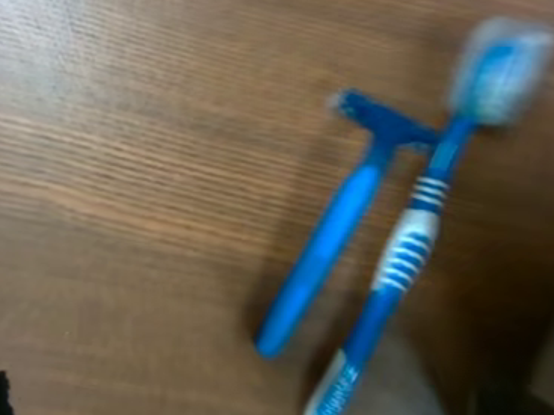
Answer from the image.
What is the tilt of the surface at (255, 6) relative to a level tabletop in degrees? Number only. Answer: 0
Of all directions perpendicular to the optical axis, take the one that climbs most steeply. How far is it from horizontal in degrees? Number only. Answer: 15
